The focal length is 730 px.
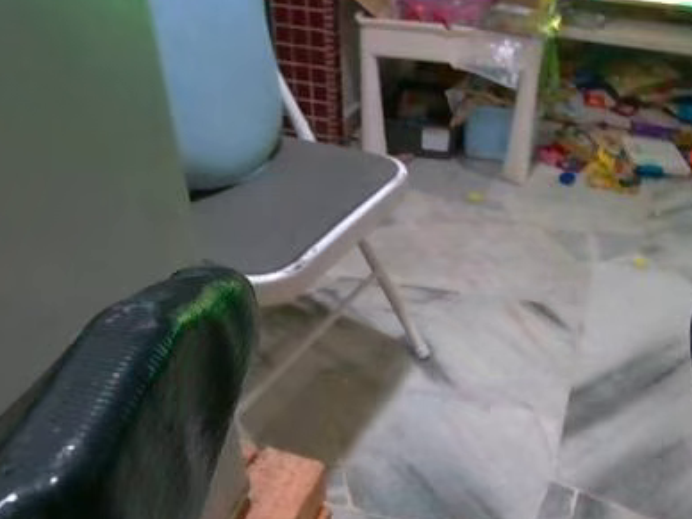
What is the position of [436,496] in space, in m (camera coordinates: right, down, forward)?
(0.137, 0.357, 1.088)

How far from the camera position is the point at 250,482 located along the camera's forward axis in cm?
90.2

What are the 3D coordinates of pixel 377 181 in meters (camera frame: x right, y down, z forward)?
(0.047, -0.115, 1.067)

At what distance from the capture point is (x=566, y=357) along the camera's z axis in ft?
4.354

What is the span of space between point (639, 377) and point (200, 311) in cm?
133.2

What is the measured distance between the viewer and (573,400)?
1.238 m

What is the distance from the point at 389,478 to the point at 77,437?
111.0 centimetres

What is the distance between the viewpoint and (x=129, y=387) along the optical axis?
70 mm

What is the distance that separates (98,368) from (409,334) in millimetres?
1276

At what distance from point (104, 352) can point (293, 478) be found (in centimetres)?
86.6

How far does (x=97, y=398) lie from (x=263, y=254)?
33.96 inches

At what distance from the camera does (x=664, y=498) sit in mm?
1056

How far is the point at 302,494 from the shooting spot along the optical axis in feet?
2.891

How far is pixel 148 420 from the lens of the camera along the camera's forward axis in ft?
0.233

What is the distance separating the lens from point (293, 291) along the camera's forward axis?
35.84 inches

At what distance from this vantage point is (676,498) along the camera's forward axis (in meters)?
1.055

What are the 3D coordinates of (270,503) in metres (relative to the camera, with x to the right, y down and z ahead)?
(-0.087, 0.288, 0.875)

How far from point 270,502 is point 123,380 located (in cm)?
85.2
